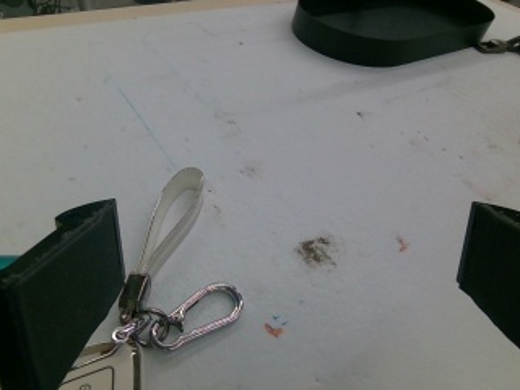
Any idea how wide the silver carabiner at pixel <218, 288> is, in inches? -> Probably around 0.7in.
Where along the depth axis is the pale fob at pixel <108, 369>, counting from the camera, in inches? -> Close to 5.7in.
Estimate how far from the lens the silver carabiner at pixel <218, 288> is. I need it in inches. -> 6.9in.
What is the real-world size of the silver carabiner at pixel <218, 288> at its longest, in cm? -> Best guess, 4.5cm.
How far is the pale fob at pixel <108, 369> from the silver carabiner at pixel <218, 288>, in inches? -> ~2.3in
